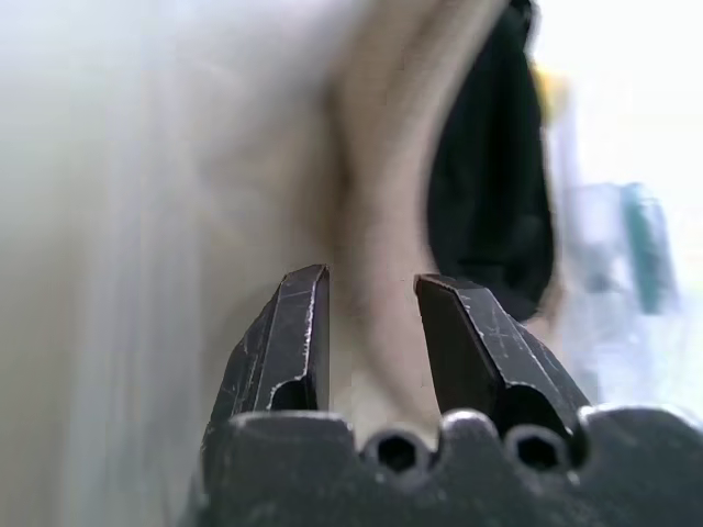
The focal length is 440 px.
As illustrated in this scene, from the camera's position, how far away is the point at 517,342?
6.9 centimetres

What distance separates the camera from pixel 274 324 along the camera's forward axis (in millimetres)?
71

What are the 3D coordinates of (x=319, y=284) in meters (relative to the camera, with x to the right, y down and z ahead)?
(-0.005, 0.004, 0.084)

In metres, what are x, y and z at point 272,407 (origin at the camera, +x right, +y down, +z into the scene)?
(-0.010, 0.020, 0.059)

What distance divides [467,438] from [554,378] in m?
0.019

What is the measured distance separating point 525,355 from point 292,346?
0.118 ft

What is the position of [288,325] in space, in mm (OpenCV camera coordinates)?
(-9, 10, 71)

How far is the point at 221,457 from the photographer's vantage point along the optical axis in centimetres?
5.0

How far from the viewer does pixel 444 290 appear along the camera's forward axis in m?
0.084

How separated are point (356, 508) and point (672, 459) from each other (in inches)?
1.39

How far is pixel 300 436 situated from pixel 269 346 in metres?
0.019

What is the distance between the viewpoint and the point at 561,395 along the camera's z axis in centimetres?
6.1

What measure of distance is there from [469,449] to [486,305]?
0.031 m

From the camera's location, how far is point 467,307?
0.251 ft

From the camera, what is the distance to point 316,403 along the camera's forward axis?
0.064 m

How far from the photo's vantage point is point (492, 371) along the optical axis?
0.065m

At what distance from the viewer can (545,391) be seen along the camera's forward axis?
6.1cm
